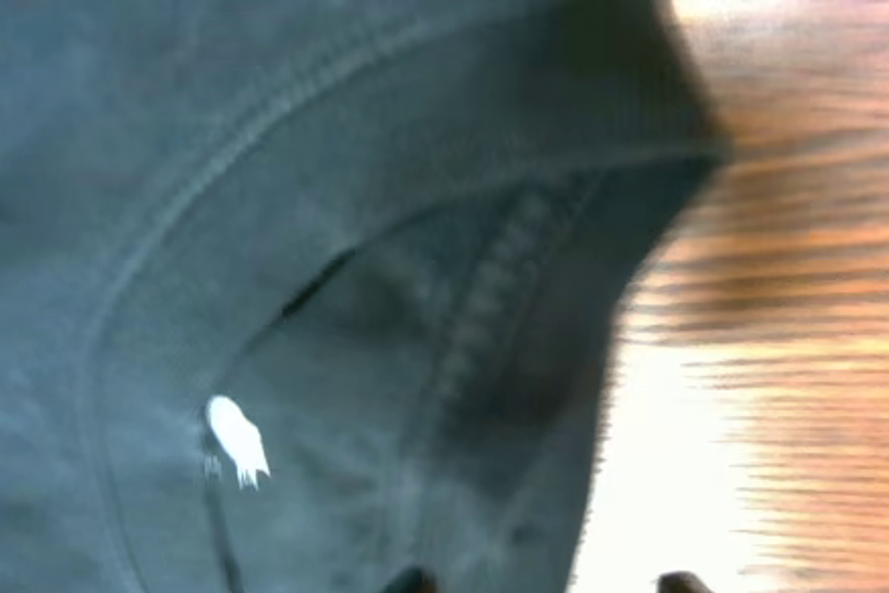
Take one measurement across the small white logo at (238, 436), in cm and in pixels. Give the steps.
Actual span ≈ 1.9 cm
Edge pixels: (218, 397), (257, 472)
Apparent span = sqrt((257 - 218)^2 + (472 - 397)^2) = 85 px
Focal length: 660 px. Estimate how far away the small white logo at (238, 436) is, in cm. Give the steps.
Distance = focal length * actual span / apparent span = 660 * 1.9 / 85 = 14.8 cm
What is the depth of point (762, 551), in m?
0.143
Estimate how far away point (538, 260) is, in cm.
11.6
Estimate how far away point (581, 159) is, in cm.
11.0
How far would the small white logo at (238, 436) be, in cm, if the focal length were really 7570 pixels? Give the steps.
Distance = focal length * actual span / apparent span = 7570 * 1.9 / 85 = 169.2 cm
